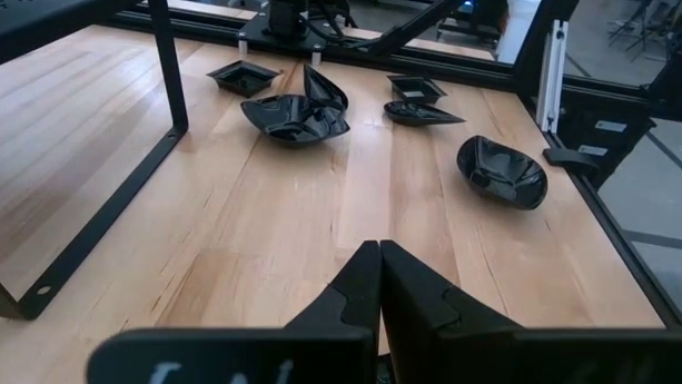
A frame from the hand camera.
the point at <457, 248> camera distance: 28.5 cm
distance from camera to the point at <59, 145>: 32.0 cm
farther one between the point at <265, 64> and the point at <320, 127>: the point at <265, 64>
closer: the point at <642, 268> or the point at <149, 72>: the point at <642, 268>
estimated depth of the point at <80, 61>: 44.4 cm
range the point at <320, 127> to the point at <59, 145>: 23.2 cm
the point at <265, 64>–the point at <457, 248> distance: 37.4 cm
